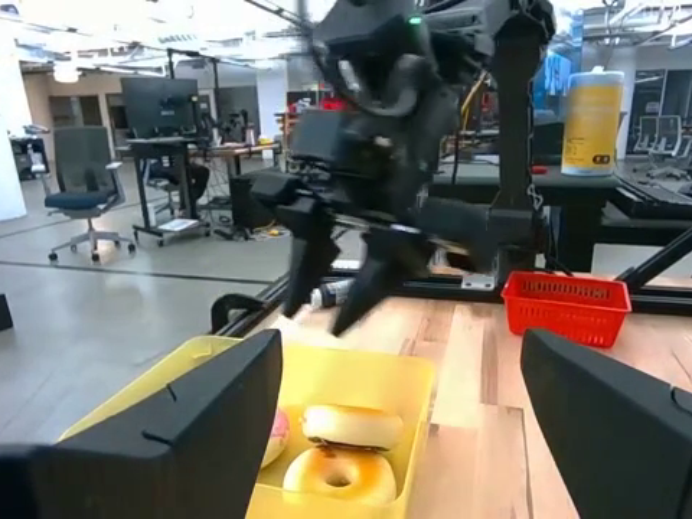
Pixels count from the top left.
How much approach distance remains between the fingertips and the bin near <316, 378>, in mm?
Estimated 307 mm.
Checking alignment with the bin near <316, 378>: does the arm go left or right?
Left, no doubt.
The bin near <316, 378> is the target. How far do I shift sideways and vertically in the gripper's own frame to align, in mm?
Go 59 mm to the left and 214 mm down.
